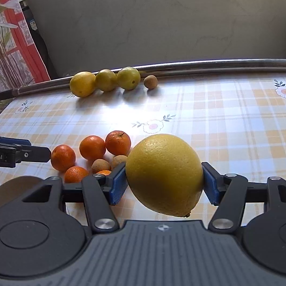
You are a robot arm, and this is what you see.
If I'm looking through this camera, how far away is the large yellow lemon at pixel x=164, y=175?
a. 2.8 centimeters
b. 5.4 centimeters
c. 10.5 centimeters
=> c
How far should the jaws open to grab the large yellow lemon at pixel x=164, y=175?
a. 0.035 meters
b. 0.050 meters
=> b
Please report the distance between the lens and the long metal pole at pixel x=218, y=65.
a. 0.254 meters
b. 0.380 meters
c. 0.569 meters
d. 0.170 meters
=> b
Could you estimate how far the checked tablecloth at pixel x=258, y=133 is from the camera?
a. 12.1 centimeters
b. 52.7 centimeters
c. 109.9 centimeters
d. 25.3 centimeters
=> d
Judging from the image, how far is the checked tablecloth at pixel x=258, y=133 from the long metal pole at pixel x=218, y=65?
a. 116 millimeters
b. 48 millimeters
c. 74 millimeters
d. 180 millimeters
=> d
